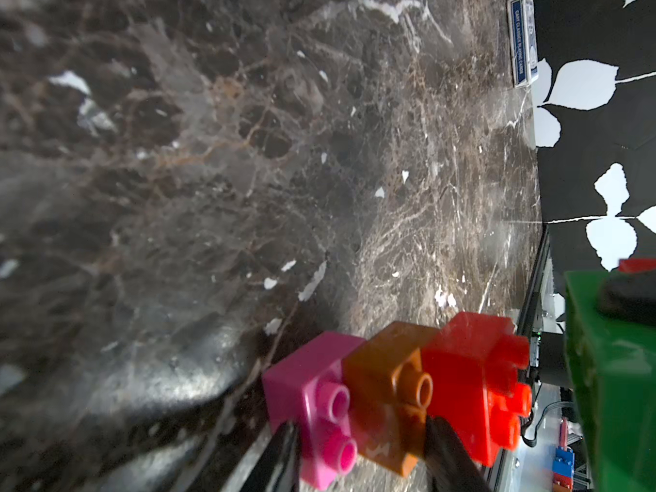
The distance from the camera to the point at 574,275 is 10 cm.
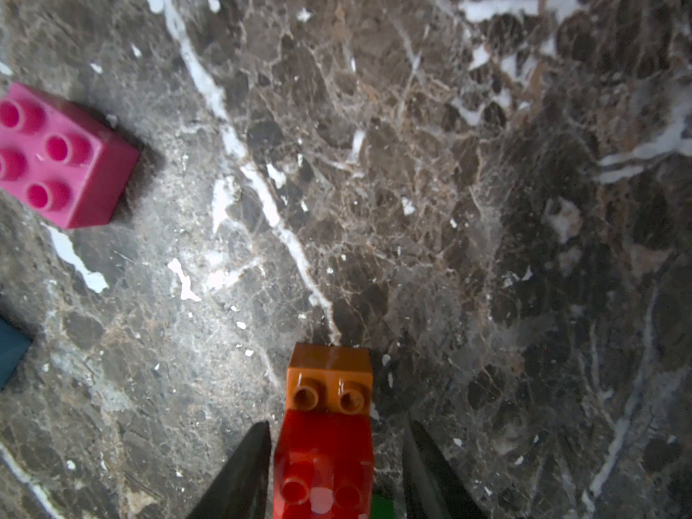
The distance from the camera to the point at 253,183 is 11 cm.
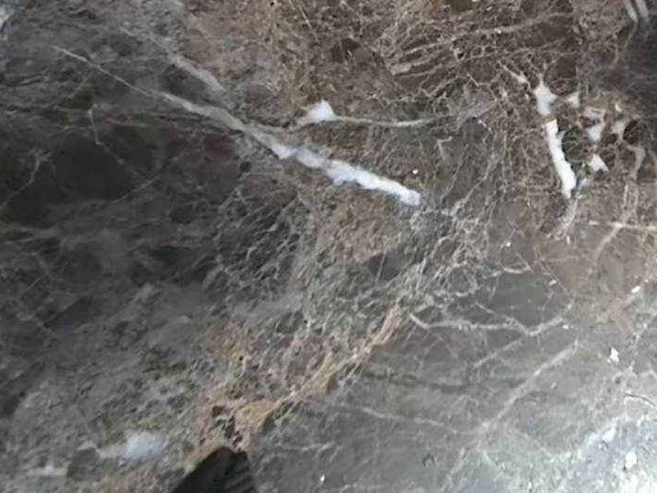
The distance from the camera to the point at 615,309 is 21 cm.
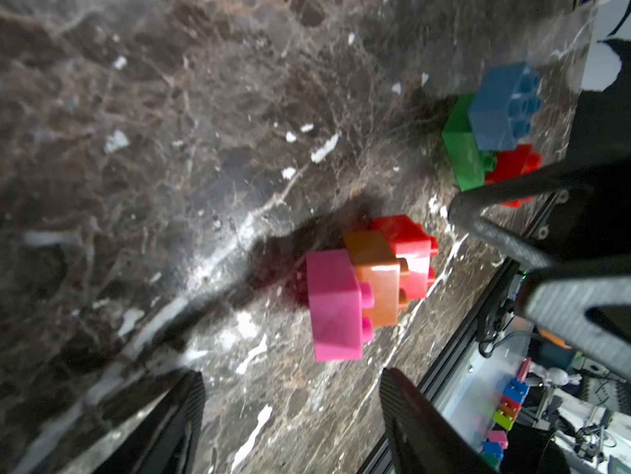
The distance from the camera to the point at 463,41 is 18 cm.
